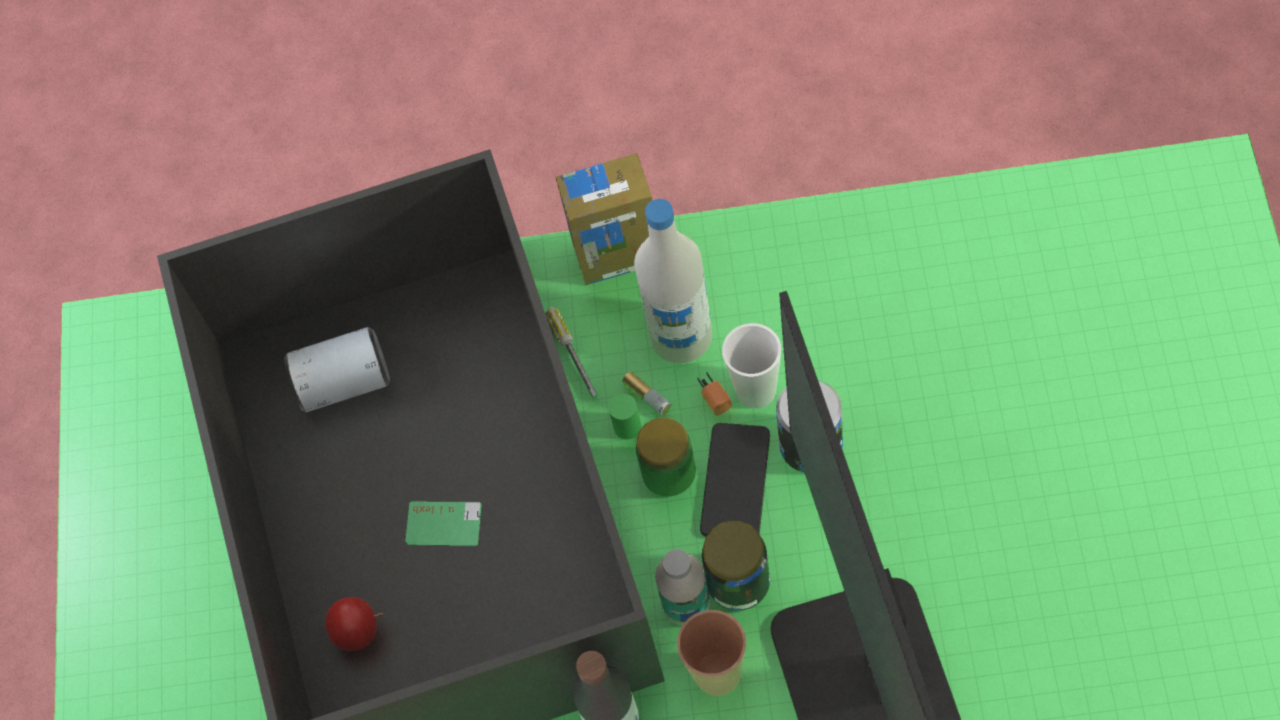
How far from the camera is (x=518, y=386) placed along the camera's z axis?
2502mm

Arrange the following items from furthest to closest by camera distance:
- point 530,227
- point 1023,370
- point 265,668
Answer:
point 530,227, point 1023,370, point 265,668

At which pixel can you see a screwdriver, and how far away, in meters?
[567, 343], 2.510 meters

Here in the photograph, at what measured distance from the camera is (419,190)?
94.79 inches

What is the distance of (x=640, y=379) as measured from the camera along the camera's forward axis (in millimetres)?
2477

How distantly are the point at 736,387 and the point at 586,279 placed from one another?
0.252m

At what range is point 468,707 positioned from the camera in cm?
220.1

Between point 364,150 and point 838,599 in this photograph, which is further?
point 364,150

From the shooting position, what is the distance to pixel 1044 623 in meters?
2.314

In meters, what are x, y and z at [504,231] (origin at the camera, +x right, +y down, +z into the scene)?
(-0.166, -0.157, 2.543)

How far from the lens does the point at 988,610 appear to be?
7.635 feet

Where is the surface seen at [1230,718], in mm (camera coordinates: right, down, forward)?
(638, 387, 2248)

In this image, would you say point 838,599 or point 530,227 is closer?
point 838,599

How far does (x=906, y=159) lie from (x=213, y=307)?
130.6cm

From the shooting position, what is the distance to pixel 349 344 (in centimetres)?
246.6

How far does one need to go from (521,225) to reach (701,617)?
125.5cm

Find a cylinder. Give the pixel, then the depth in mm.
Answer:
(624, 416), 2411 mm

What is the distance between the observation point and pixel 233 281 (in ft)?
8.051

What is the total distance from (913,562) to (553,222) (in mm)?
1195
